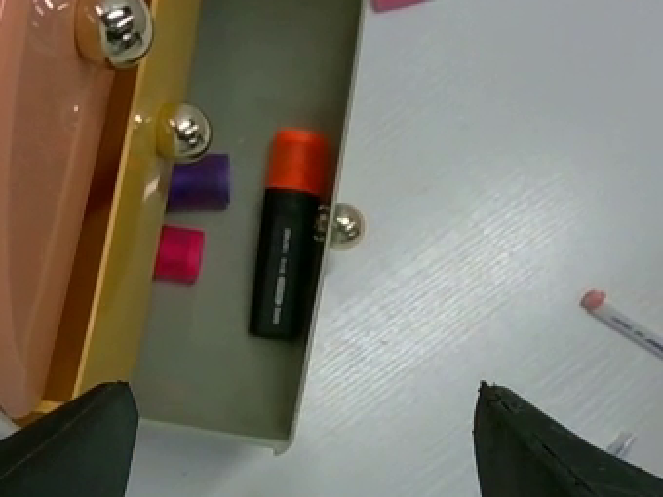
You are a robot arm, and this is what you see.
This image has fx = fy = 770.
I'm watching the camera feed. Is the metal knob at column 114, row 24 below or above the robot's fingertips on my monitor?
The metal knob at column 114, row 24 appears above the robot's fingertips in the photo.
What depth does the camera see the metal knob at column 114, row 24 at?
20.7 centimetres or so.
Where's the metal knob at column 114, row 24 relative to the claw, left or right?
Pretty sure it's left.
